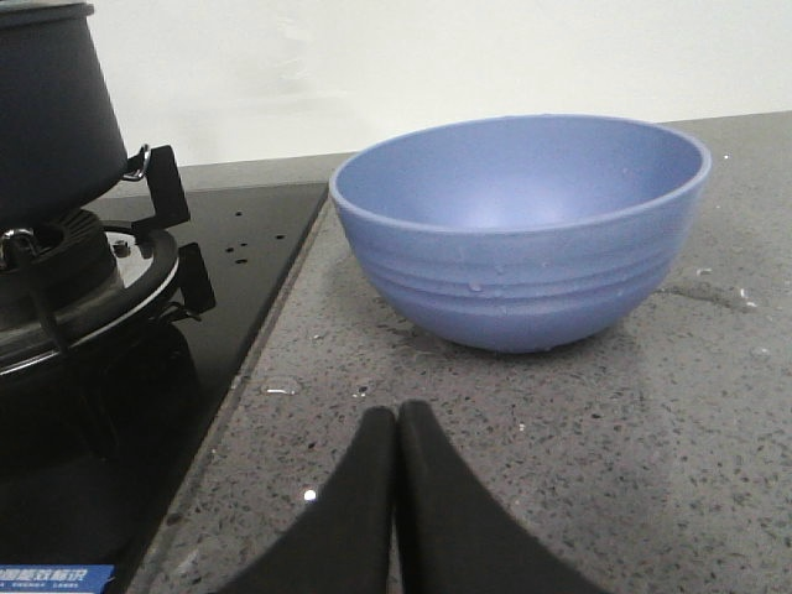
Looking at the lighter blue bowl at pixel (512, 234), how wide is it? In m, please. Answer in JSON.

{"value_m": 0.121}

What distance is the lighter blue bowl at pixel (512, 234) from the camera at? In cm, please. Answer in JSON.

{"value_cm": 18.8}

